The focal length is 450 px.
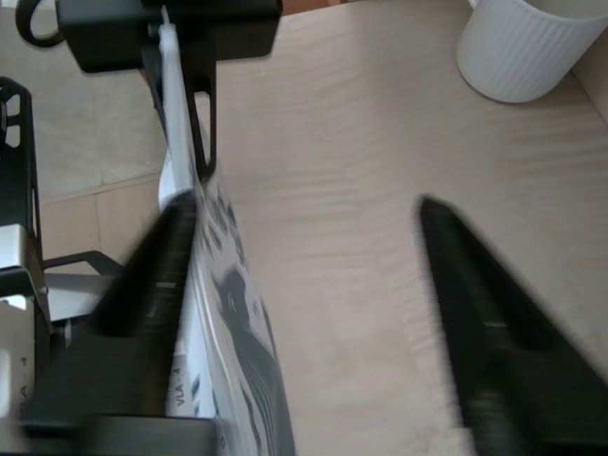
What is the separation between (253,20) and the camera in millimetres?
229

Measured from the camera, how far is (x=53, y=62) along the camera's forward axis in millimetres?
1373

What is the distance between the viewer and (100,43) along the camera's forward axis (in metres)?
0.22

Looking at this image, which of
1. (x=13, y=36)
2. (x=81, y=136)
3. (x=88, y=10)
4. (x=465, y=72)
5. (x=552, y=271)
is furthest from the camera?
(x=13, y=36)

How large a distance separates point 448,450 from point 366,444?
0.05 meters

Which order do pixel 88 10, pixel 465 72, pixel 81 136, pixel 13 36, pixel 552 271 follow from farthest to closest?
pixel 13 36, pixel 81 136, pixel 465 72, pixel 552 271, pixel 88 10

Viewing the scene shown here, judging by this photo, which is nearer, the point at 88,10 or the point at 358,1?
the point at 88,10

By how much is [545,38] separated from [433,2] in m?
0.15

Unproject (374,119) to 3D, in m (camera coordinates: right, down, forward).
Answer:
(0.060, -0.095, 0.395)

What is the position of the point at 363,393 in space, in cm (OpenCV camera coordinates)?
(3.9, 11.1, 30.9)

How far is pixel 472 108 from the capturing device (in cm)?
40.4

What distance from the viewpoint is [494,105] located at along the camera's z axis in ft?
1.33

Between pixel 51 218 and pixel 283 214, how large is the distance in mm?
1043

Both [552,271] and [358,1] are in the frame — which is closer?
[552,271]

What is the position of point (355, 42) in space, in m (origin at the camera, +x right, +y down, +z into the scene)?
(0.047, -0.174, 0.423)

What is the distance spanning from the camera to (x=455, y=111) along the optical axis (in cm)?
40.2

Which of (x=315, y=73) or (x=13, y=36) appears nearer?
(x=315, y=73)

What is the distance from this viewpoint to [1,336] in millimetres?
413

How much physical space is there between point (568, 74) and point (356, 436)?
0.36 metres

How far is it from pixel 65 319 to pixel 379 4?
744 millimetres

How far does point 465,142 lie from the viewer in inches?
15.38

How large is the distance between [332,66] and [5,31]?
1.53 metres

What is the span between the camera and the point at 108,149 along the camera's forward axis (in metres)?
1.25
